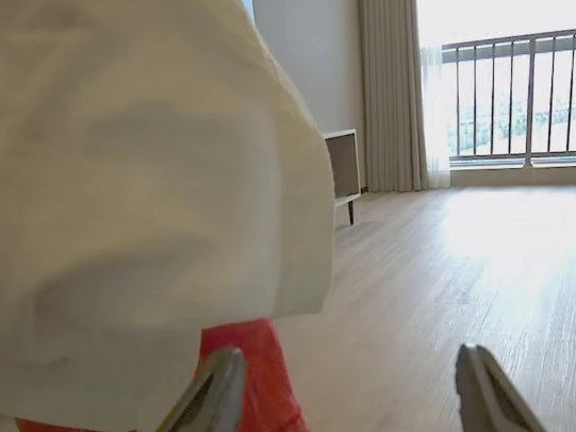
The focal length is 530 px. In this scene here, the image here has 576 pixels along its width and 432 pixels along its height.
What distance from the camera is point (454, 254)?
2.054 meters

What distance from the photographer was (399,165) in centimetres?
368.6

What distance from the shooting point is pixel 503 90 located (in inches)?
136.91

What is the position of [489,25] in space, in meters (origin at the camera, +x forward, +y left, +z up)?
(3.453, -1.308, 1.234)

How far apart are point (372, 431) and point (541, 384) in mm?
392

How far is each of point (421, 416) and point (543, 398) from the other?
0.850 feet

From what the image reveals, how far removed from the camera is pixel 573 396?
99.6 cm

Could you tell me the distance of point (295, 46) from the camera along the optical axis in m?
2.974

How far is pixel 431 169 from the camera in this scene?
11.783 ft

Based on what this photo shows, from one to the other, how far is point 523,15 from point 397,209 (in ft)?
4.980

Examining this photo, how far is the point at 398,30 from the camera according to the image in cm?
352.2

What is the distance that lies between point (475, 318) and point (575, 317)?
0.880 ft

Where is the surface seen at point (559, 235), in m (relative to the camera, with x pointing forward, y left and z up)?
(2.116, -1.139, -0.080)

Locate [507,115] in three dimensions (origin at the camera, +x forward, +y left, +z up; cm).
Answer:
(348.9, -146.7, 67.0)

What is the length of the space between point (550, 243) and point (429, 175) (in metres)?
1.604

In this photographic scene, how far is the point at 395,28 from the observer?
353.4 centimetres

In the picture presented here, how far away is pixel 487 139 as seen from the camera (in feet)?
11.747

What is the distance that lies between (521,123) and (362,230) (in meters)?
1.608
